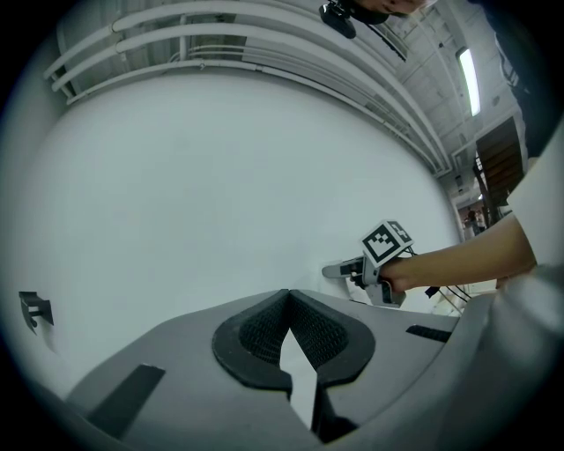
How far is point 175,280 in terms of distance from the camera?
0.807 feet

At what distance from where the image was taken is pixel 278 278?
33.2cm

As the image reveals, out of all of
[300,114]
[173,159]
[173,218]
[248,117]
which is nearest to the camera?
[173,218]

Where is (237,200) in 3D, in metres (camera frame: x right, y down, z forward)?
(-0.130, -0.069, 0.360)

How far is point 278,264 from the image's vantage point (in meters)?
0.34

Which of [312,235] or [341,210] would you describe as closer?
[312,235]

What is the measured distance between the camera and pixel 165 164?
309mm

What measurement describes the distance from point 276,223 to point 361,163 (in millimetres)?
668

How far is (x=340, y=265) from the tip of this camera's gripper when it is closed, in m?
0.19

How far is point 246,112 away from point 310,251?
66.1cm

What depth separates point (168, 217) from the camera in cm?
28.0

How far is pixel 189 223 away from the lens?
296 millimetres

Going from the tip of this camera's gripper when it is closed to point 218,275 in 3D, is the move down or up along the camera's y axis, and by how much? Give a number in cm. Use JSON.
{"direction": "down", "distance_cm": 6.7}

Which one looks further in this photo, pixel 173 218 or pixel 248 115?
pixel 248 115

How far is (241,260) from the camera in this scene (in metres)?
0.32

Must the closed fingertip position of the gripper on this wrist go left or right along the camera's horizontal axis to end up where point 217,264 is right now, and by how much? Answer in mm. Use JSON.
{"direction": "left", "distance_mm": 167}

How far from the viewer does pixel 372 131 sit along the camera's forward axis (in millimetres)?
996

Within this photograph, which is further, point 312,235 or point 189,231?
point 312,235

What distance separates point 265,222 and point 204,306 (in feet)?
0.87

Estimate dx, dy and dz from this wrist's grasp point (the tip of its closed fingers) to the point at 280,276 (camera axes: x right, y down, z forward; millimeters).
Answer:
(-16, 82, 226)

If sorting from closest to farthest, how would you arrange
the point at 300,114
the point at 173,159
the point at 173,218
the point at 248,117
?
the point at 173,218
the point at 173,159
the point at 248,117
the point at 300,114

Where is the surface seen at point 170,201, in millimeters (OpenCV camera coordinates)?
(-304, -63, 292)

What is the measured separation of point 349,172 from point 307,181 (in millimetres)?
289

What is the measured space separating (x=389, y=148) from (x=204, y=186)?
1.62 meters

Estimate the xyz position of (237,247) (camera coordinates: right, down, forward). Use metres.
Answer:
(-0.116, 0.056, 0.322)

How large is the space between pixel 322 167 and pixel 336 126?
50.1 centimetres

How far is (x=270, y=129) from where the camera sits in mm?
503
